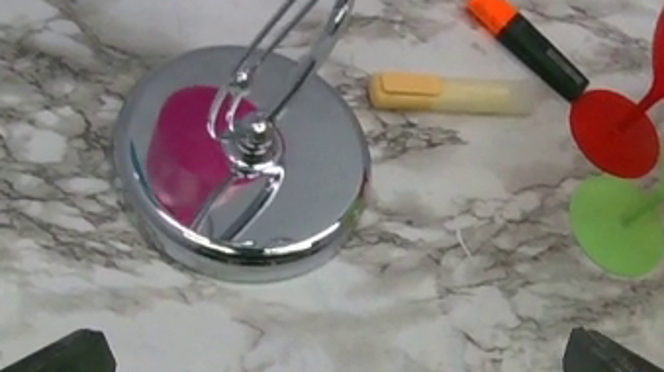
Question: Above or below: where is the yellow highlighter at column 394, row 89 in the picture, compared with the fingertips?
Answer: The yellow highlighter at column 394, row 89 appears above the fingertips in the picture.

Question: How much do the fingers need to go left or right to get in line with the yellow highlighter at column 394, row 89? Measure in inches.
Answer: Something like 0.8 inches to the right.

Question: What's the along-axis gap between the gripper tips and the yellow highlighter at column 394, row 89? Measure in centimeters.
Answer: Still 30.9 centimeters.

